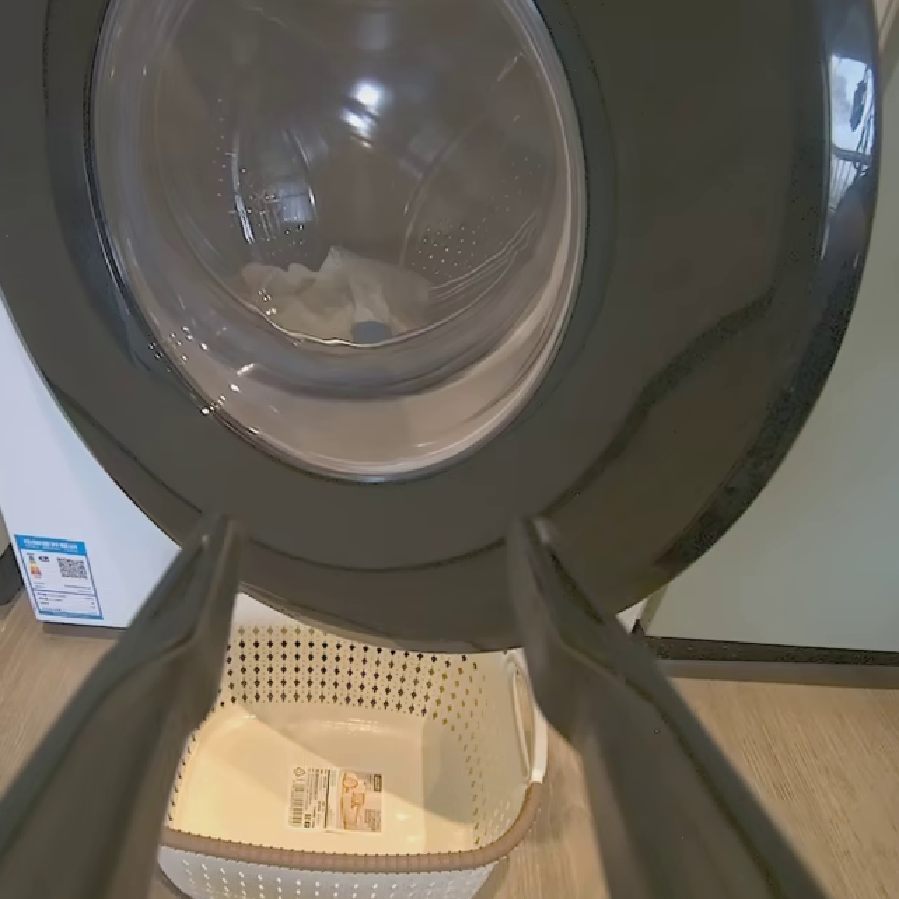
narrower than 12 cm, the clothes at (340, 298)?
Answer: yes
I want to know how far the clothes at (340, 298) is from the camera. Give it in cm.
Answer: approx. 49.5 cm
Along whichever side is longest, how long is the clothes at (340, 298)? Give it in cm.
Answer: approx. 13.1 cm
